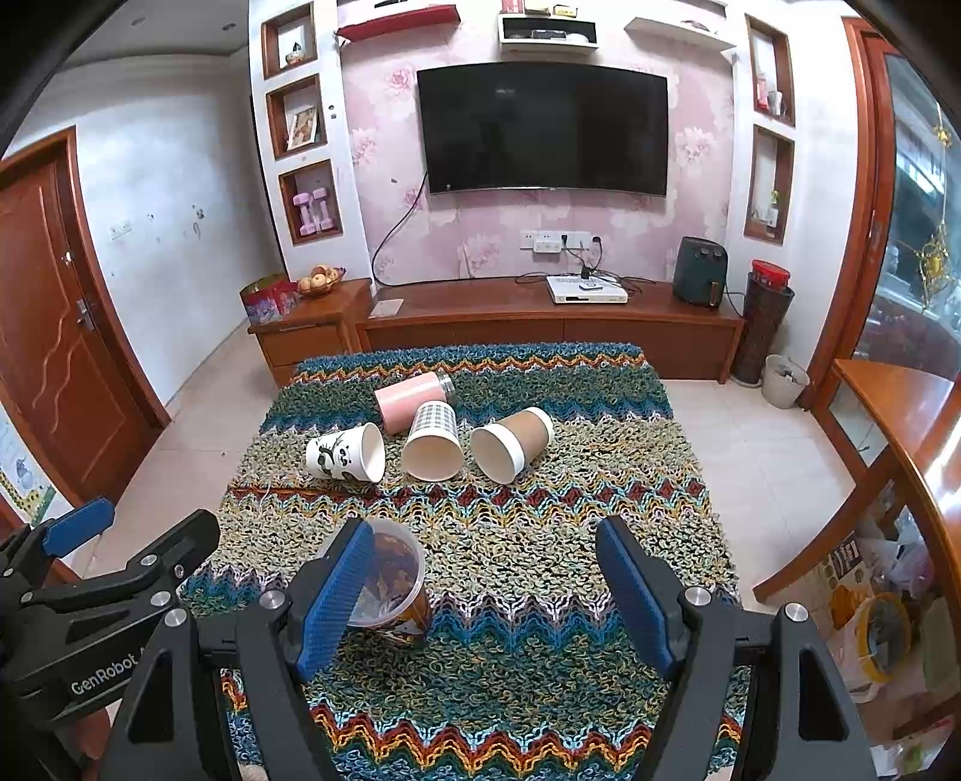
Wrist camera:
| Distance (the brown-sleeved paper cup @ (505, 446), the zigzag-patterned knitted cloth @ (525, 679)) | 9.4in |
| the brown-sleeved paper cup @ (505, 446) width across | 2.4in |
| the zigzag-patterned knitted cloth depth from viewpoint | 10.7in |
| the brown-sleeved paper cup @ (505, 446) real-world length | 3.9in |
